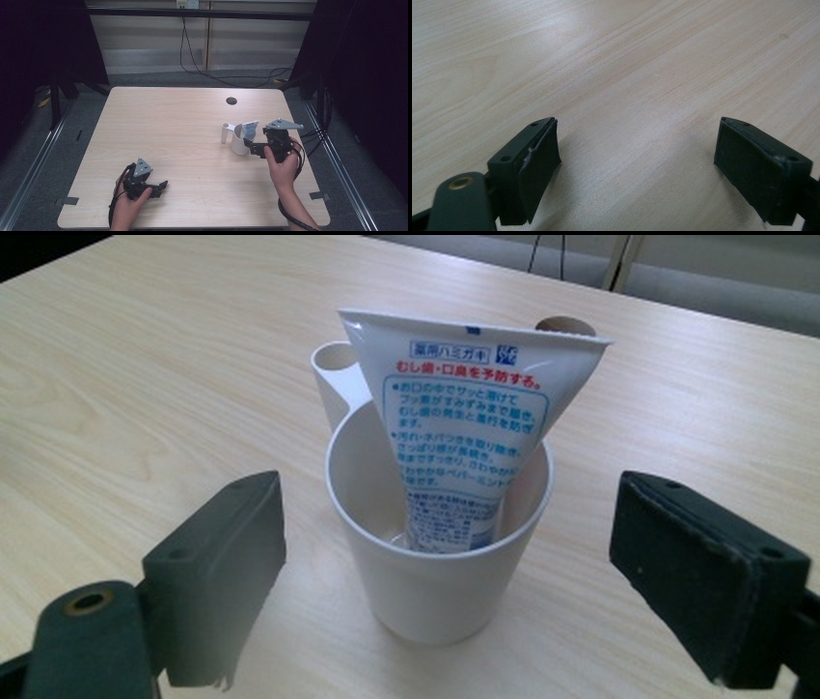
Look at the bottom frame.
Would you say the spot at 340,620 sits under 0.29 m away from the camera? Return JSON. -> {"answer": true}
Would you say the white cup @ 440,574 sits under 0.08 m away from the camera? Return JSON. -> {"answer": false}
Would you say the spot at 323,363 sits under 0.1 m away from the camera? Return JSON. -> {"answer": false}
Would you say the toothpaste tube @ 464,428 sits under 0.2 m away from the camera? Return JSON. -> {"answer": true}
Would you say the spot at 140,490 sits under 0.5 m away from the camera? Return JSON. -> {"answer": true}
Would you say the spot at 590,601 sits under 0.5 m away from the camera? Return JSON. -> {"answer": true}
